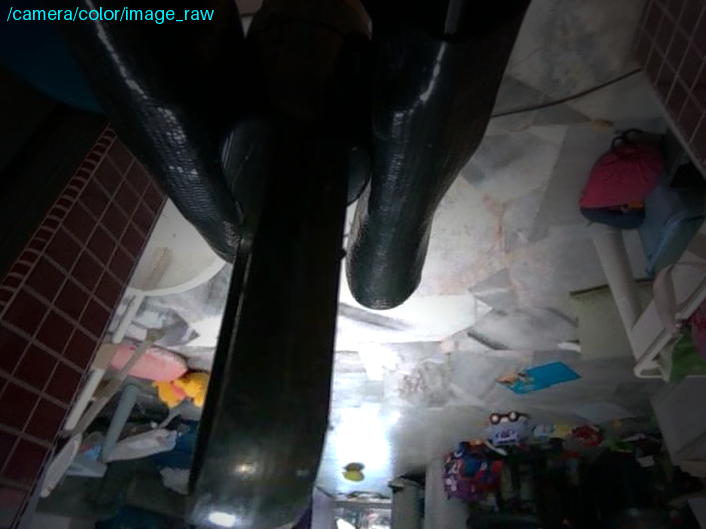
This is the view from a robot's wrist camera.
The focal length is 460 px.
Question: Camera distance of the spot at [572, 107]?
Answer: approximately 926 mm

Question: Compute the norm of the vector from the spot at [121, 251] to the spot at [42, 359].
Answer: approximately 210 mm

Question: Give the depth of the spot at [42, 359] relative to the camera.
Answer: approximately 581 mm

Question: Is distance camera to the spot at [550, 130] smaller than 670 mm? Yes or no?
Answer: no

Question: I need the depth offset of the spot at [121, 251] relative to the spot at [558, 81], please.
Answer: approximately -158 mm

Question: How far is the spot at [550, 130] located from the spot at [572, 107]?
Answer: approximately 62 mm

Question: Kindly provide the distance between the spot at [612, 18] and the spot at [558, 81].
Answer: approximately 127 mm

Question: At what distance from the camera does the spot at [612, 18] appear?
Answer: approximately 797 mm

